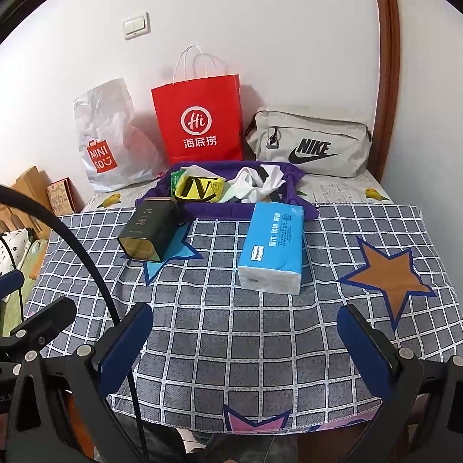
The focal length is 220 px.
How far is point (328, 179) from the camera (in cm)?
56.0
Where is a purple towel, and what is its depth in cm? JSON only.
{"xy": [232, 211], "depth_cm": 43.3}
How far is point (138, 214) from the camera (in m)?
0.382
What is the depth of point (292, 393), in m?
0.210
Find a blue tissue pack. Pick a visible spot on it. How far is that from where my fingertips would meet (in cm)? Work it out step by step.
Where the fingertips would meet: pixel (247, 302), depth ≈ 12.9 cm
Blue tissue pack: pixel (269, 266), depth ≈ 28.8 cm
Ahead = object depth - fingertip depth = 28.8 - 12.9 = 15.9 cm
Right of the fingertips ≈ 3.1 cm
Down from the fingertips ≈ -0.5 cm
Total distance = √(ahead² + right² + down²) = √(15.9² + 3.1² + (-0.5)²) = 16.2 cm
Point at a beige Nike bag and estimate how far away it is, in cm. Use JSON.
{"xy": [321, 140], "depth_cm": 51.7}
